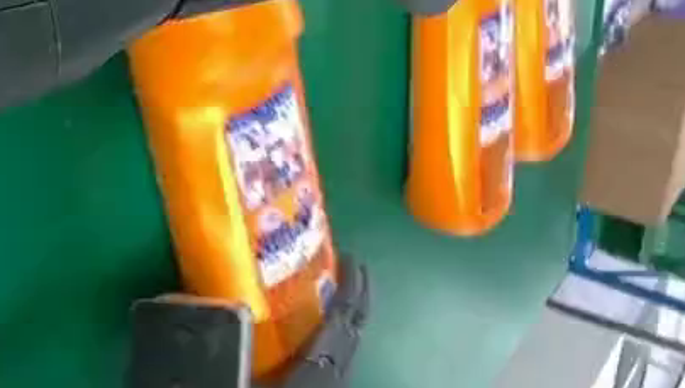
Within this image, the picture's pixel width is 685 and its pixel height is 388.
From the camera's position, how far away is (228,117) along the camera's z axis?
0.32 meters

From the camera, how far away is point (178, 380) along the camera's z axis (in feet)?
1.06

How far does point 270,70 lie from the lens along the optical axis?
12.78 inches

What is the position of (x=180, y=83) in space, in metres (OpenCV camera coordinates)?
(-0.070, -0.047, 0.305)

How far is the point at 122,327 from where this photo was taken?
0.38 m

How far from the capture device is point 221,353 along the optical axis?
1.038 ft

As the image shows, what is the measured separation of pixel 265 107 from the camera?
32.8 centimetres

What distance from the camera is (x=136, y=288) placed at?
0.38m

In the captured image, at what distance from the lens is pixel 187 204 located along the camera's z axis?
1.104 ft

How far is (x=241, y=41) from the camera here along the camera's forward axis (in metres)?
0.31

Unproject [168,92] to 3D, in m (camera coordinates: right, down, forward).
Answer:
(-0.076, -0.044, 0.308)

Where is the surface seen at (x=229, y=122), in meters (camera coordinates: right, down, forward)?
(-0.050, -0.032, 0.317)
